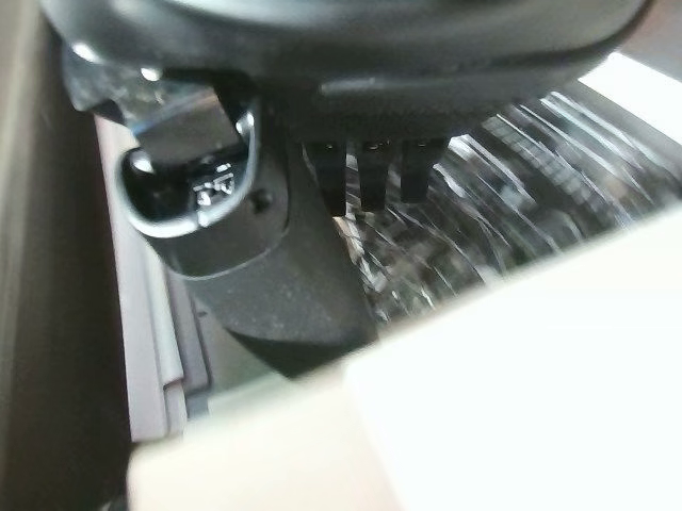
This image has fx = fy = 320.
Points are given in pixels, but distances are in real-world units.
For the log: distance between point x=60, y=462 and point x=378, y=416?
The distance separating point x=60, y=462 and point x=378, y=416 is roughly 11.8 cm.

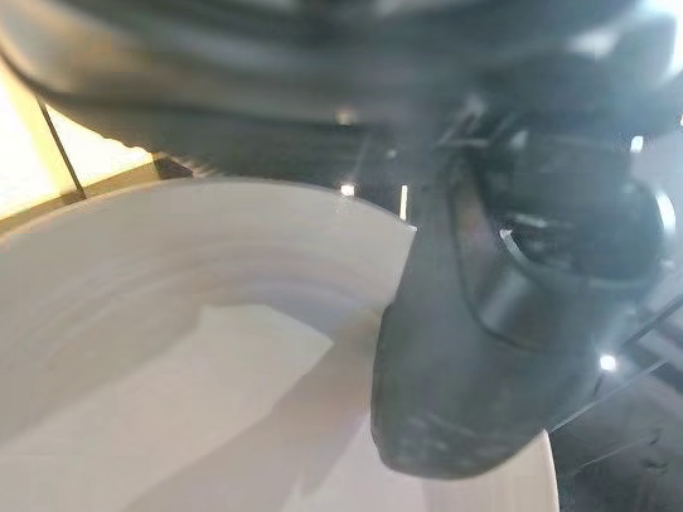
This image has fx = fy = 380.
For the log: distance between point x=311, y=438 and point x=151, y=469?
The distance separating point x=311, y=438 and point x=151, y=469 is roughly 2.6 cm.

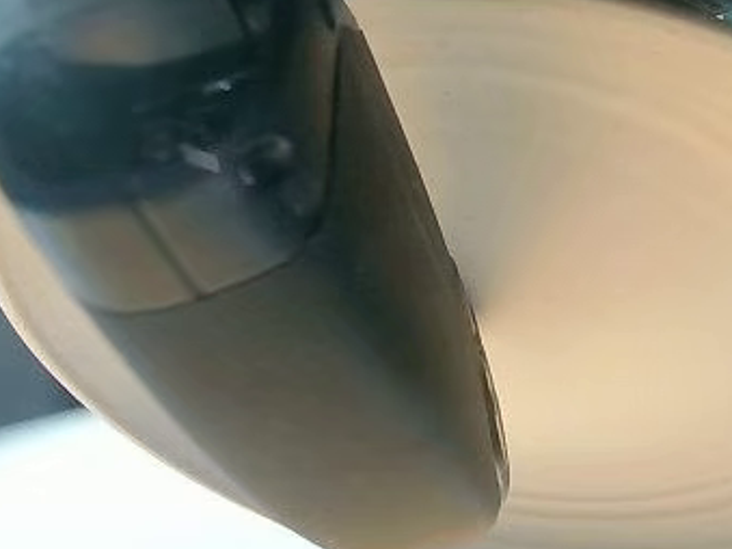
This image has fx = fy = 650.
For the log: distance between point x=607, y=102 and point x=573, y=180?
The distance separating point x=607, y=102 and point x=573, y=180 is roughly 1.9 cm.

